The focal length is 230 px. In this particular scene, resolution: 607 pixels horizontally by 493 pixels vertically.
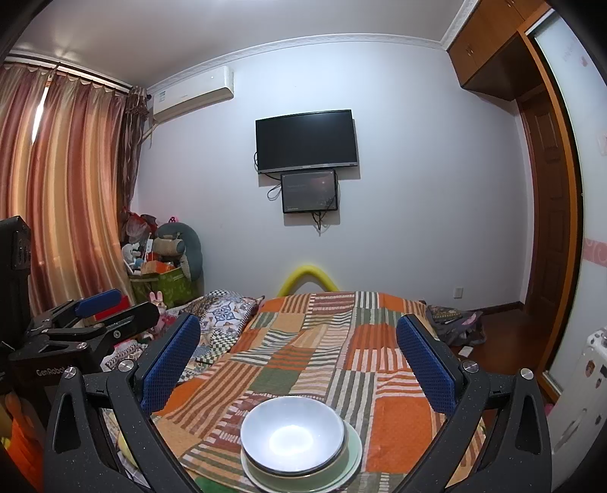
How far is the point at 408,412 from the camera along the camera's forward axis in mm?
336

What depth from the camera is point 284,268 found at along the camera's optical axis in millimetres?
1829

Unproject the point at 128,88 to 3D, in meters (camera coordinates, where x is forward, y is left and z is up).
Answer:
(1.488, 1.737, 1.687)

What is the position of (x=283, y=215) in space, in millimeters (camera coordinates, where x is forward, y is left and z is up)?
(1763, 105, 278)

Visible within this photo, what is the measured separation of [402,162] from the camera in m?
1.54

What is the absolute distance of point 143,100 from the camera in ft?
5.50

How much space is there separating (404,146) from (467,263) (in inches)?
42.49

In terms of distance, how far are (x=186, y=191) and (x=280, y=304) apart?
1.44 metres

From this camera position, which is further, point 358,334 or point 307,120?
point 307,120

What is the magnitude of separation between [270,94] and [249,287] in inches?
63.84

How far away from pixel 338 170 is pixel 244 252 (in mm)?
975

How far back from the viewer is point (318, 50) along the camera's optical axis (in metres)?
1.46

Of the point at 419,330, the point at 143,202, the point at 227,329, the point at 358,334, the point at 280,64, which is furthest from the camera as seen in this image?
the point at 143,202

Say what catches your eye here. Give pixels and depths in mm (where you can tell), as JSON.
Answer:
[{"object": "air conditioner", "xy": [194, 94], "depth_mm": 1575}, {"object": "darker-rimmed bowl", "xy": [304, 470]}, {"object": "smaller screen", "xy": [309, 192], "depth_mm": 1623}, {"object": "dark television", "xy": [306, 141], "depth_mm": 1565}]

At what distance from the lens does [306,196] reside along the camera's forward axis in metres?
1.63

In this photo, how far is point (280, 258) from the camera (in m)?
1.82

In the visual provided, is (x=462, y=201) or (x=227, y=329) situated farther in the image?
(x=462, y=201)

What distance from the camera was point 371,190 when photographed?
63.73 inches
